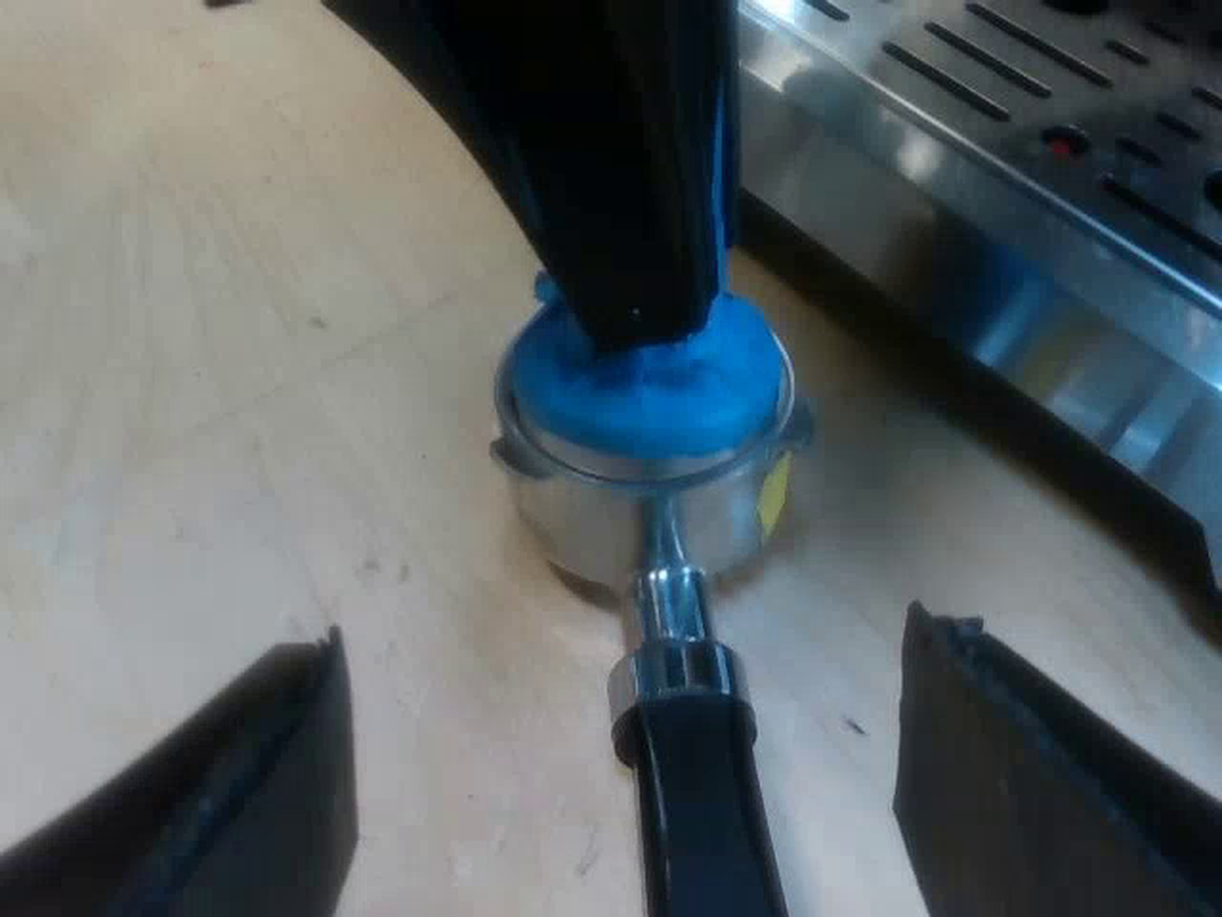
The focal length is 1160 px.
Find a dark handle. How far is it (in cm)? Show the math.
Location: (711, 864)
Endpoints: (642, 820), (760, 800)
Span in the image = sqrt((760 - 642)^2 + (820 - 800)^2) = 120 px
Actual span ≈ 2.1 cm
Distance = focal length * actual span / span in the image = 1160 * 2.1 / 120 = 20.3 cm
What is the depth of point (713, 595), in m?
0.249
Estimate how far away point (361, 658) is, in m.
0.234
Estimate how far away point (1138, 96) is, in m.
0.275
